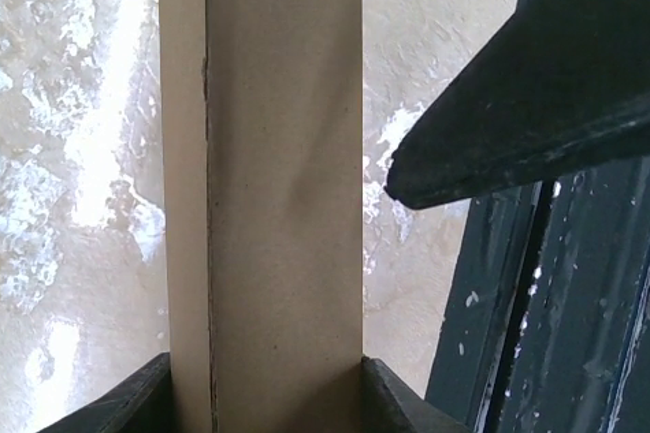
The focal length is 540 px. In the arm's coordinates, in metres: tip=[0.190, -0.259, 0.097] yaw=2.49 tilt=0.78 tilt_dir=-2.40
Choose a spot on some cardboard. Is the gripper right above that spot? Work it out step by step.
Cardboard: at (259, 22)
Where the gripper would land: (270, 366)
Offset right in the picture: about -0.005 m
Offset up in the picture: about 0.087 m
Picture right, in the arm's axes = (cos(yaw), sin(yaw)) = (cos(2.49), sin(2.49)) = (-0.795, 0.606)
Picture up, in the arm's axes = (-sin(yaw), cos(yaw)) = (-0.606, -0.795)
Move = offset right * picture right + offset up * picture up = -0.005 * (-0.795, 0.606) + 0.087 * (-0.606, -0.795) = (-0.049, -0.072) m
Target = tip + move = (0.190, -0.259) + (-0.049, -0.072) = (0.141, -0.331) m
Distance to move = sqrt((-0.049)^2 + (-0.072)^2) = 0.087 m
Lined up (within 0.02 m)? 0.087 >= 0.02, so no
